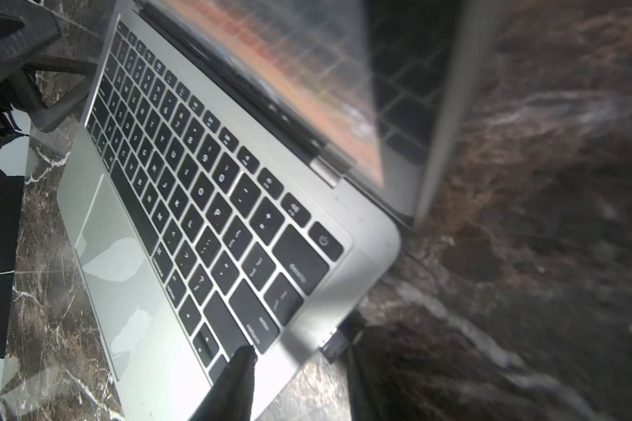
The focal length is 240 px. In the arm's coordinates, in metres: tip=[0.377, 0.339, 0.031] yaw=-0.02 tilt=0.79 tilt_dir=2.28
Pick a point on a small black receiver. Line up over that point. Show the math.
Small black receiver: at (336, 342)
Spot straight below the gripper: (310, 348)
Error right in the image ≈ 0.009 m
Error up in the image ≈ 0.002 m
Image right, in the arm's axes = (cos(yaw), sin(yaw)) = (cos(-0.02), sin(-0.02)) = (1.000, -0.020)
Image up, in the arm's axes = (-sin(yaw), cos(yaw)) = (0.020, 1.000)
Move = error right × image right + error up × image up = 0.009 × (1.000, -0.020) + 0.002 × (0.020, 1.000) = (0.009, 0.002) m
Goal = tip + move = (0.377, 0.339) + (0.009, 0.002) = (0.386, 0.341) m
Length of the move = √(0.009² + 0.002²) = 0.009 m
Lined up before the move (within 0.02 m)? 0.009 < 0.02, so yes
